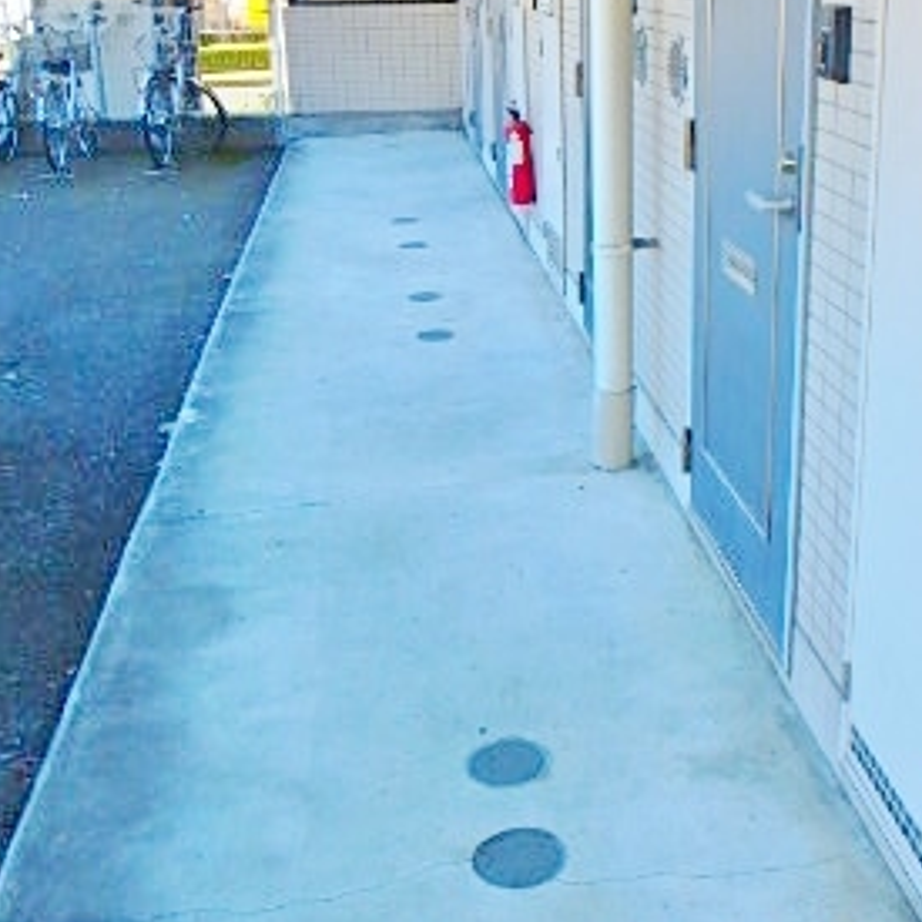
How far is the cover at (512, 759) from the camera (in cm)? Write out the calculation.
Endpoints: (467, 766), (548, 759)
Actual size: about 16.2 cm
Apparent size = sqrt((548 - 467)^2 + (766 - 759)^2) = 81 px
Focal length: about 1300 px
Depth = focal length * actual size / apparent size = 1300 * 16.2 / 81 = 260.0 cm
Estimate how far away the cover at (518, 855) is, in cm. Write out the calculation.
Endpoints: (471, 858), (565, 858)
Actual size: about 16.9 cm
Apparent size = 565 - 471 = 94 px
Depth = focal length * actual size / apparent size = 1300 * 16.9 / 94 = 233.7 cm
